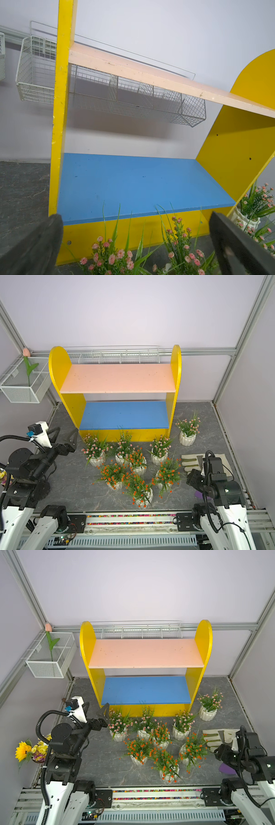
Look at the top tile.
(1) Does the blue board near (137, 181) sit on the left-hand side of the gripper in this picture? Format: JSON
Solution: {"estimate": false}
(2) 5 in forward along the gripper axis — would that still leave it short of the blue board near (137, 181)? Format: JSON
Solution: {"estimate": true}
